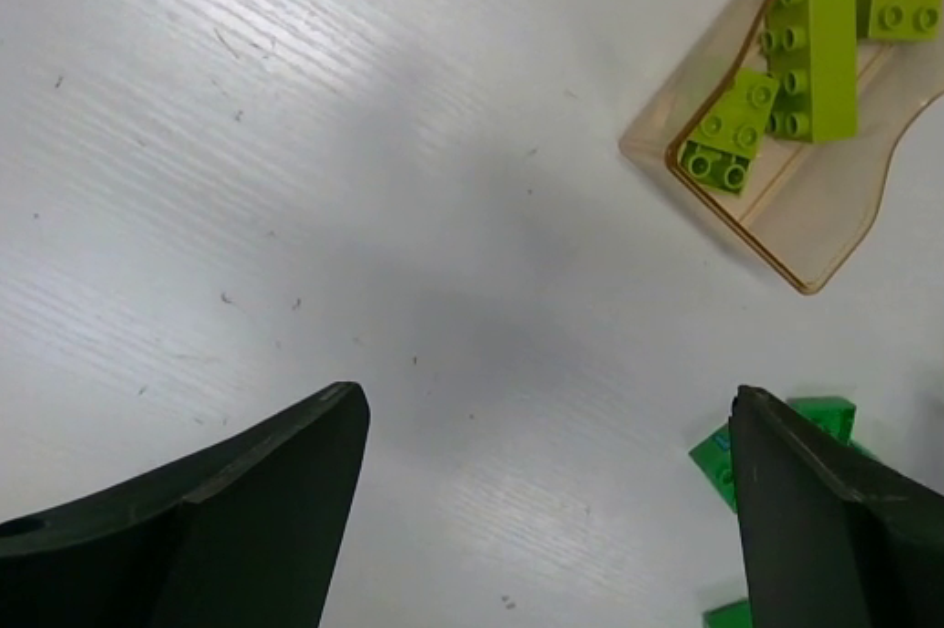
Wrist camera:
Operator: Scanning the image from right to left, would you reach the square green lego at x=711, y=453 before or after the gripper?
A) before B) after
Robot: A) before
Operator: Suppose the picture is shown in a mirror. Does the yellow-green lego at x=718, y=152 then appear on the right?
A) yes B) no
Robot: B) no
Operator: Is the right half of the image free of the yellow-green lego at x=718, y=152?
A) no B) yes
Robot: A) no
